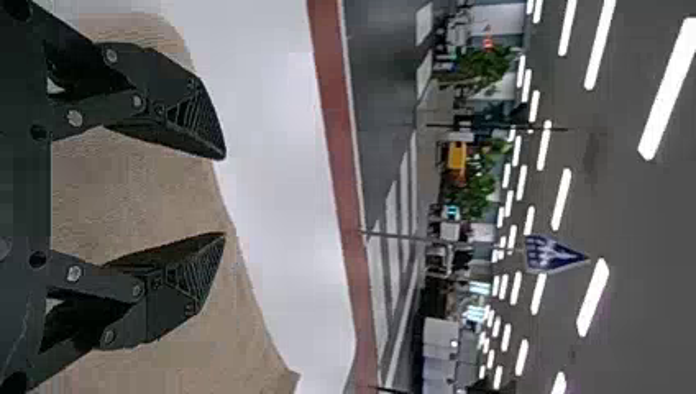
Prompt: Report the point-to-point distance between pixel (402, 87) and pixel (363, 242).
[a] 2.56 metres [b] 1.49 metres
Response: [a]

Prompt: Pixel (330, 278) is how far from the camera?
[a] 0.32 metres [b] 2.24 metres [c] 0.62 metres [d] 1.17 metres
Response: [c]

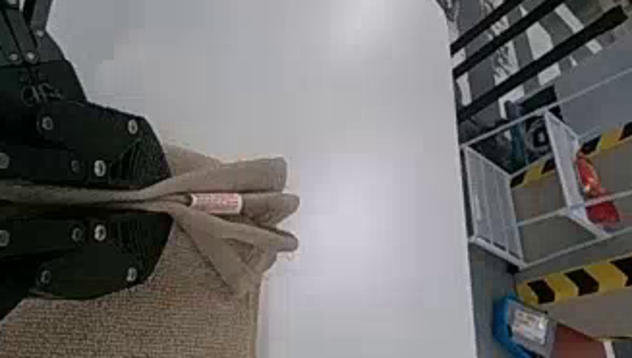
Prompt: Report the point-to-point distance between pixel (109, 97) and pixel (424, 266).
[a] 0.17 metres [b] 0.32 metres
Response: [b]

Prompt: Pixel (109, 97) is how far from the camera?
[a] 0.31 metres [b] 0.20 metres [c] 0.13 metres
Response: [a]

